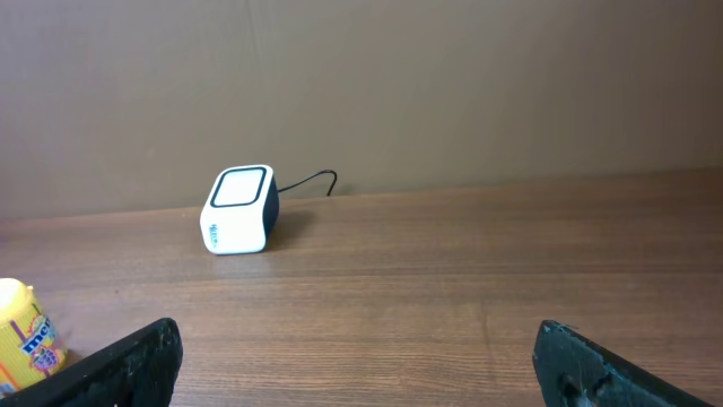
[request] Which one is more in the foreground, the white scanner at x=236, y=211 or the wooden table at x=475, y=271?
[reply] wooden table
[request] Not the pixel distance, the real one: how far is the spot at pixel x=166, y=312 from the spot at pixel x=290, y=55? In cm, please. Leave out the unit.
[reply] 40.3
[request] what depth is the spot at pixel x=603, y=351 at
In cm, please. Leave out the unit.
[reply] 7.4
